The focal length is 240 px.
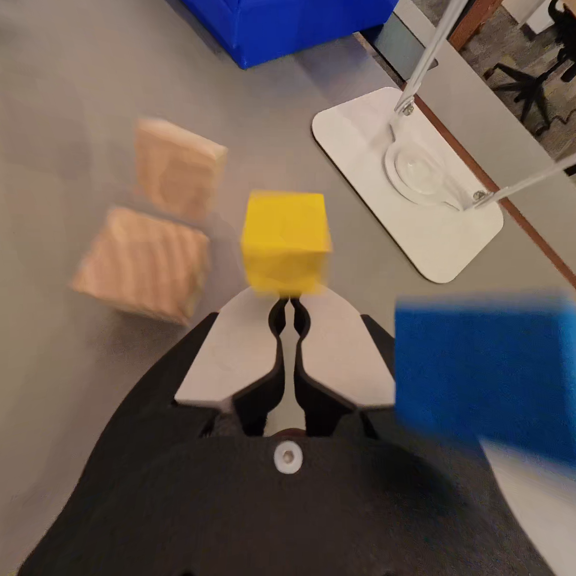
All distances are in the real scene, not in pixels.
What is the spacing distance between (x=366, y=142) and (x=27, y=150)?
299 mm

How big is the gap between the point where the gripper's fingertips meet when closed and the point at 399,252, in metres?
0.15

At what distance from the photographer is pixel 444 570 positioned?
3.8 centimetres

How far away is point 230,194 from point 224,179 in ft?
0.05

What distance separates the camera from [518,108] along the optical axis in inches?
75.16

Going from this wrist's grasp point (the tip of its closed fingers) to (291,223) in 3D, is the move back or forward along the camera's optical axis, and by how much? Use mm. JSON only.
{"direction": "back", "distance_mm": 62}

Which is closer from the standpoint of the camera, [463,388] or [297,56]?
[463,388]

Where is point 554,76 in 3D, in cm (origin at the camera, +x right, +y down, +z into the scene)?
(255.8, -203.4, 232.2)

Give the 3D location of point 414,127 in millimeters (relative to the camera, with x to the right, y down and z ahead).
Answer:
(154, -196, 296)

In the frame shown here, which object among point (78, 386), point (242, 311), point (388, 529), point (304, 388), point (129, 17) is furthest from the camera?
point (129, 17)

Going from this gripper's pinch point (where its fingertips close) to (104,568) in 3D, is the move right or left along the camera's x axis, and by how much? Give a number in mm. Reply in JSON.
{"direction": "left", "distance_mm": 29}

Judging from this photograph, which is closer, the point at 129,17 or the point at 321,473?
the point at 321,473

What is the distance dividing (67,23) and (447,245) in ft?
1.36

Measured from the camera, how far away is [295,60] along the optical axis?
0.28 meters

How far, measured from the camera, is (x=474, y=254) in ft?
0.88

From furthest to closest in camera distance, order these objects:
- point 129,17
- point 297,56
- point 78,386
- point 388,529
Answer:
point 297,56
point 129,17
point 78,386
point 388,529

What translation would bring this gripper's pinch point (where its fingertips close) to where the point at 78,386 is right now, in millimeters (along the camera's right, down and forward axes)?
(-130, 68, 4)

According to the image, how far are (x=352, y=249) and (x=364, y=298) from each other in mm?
48

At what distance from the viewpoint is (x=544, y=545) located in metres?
0.20

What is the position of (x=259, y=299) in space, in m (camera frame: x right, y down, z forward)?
(-0.012, 0.005, 0.104)

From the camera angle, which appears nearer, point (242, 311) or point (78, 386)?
point (242, 311)

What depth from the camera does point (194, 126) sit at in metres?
0.22

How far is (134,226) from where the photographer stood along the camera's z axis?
137mm

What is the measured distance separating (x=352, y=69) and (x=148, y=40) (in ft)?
0.75

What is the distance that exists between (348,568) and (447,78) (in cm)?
52.8

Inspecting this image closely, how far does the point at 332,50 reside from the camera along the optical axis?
11.89 inches

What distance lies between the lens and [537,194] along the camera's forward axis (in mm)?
338
